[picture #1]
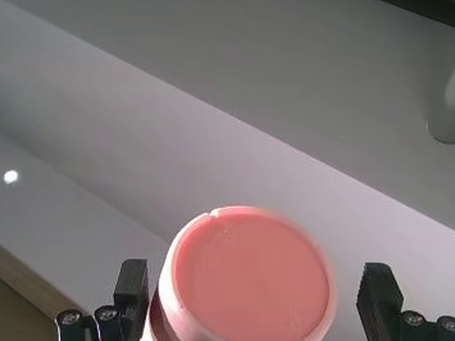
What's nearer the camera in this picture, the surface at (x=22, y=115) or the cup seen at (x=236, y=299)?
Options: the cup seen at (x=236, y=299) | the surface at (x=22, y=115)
the cup seen at (x=236, y=299)
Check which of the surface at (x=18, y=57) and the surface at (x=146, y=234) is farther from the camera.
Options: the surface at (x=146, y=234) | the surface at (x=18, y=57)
the surface at (x=146, y=234)
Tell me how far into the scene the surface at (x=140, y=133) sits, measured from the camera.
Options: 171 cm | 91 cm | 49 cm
91 cm
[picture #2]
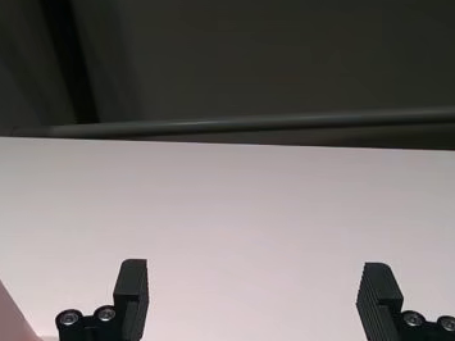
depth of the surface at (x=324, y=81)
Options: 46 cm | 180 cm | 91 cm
91 cm
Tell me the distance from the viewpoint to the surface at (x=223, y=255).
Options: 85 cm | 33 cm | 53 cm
33 cm
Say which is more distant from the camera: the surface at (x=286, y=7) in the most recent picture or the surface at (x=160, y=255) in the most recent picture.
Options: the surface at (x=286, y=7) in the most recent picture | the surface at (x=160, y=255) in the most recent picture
the surface at (x=286, y=7) in the most recent picture
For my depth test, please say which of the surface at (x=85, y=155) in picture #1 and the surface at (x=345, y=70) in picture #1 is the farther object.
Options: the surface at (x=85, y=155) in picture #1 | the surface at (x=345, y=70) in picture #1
the surface at (x=85, y=155) in picture #1
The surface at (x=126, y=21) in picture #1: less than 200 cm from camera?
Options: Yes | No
Yes
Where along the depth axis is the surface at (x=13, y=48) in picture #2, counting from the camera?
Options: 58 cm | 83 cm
83 cm
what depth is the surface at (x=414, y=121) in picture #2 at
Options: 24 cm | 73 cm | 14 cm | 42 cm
73 cm
